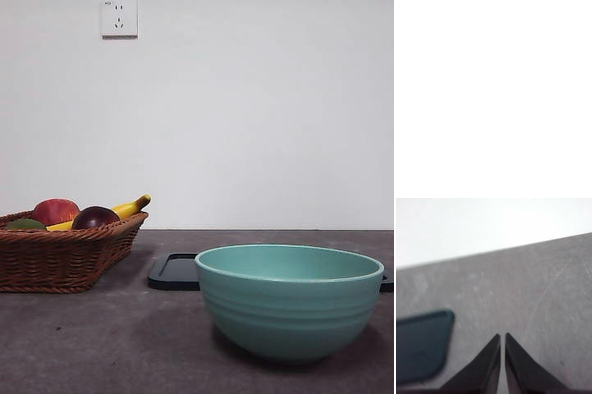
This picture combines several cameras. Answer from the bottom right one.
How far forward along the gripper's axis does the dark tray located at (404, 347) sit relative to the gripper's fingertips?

About 0.166 m.

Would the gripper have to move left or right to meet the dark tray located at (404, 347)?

Left.

